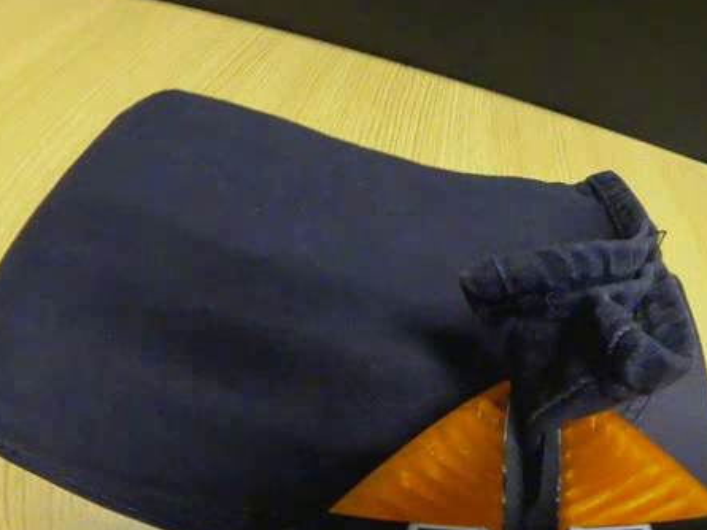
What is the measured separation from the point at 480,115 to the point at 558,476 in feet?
1.23

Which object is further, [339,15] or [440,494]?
[339,15]

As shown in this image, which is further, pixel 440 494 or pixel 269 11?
pixel 269 11

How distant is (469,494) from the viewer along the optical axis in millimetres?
96

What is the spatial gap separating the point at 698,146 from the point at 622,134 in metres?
0.09

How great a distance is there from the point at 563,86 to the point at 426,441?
0.40 m

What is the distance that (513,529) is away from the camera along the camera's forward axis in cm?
8.5

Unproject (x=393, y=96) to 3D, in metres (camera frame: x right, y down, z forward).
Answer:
(0.028, -0.157, 0.401)

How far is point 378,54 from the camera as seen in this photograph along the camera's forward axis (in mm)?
419

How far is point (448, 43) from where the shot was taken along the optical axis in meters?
0.39

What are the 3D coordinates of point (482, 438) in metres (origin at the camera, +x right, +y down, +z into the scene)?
(0.028, 0.050, 0.119)

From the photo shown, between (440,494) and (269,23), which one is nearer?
(440,494)

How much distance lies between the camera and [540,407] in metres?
0.12

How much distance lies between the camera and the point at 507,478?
101mm

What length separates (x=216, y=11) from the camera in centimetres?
41.2

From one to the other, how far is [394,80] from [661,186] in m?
0.27

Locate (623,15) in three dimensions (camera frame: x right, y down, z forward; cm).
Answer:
(20.3, -22.7, 31.5)

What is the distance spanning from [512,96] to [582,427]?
393mm

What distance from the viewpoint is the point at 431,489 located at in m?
0.10

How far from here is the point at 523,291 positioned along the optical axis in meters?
0.13
